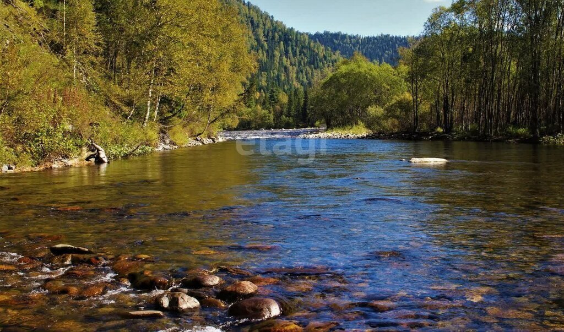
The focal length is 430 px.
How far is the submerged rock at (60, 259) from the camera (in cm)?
626.6
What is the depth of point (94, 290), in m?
5.082
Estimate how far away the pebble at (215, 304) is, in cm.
477.3
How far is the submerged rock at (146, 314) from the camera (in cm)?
441.4
